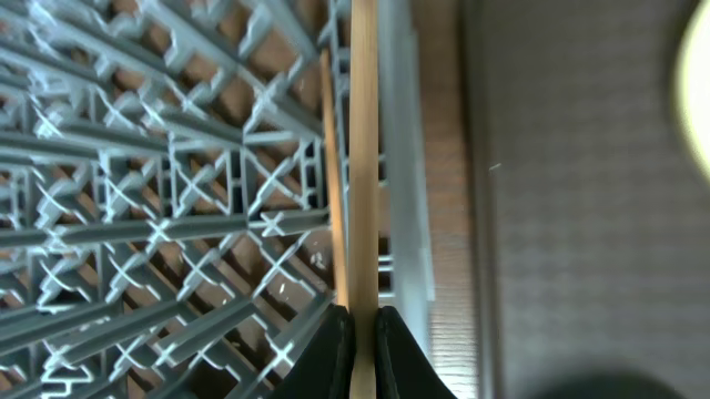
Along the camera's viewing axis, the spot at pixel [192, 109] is 0.23 m out.
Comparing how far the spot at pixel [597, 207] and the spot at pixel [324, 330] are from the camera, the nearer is the spot at pixel [324, 330].
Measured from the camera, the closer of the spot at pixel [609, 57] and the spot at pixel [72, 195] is the spot at pixel [609, 57].
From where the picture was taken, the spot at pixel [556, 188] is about 0.22 m away.
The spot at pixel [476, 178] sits 0.22 m from the camera.
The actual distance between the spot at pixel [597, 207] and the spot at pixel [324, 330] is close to 0.20 m.
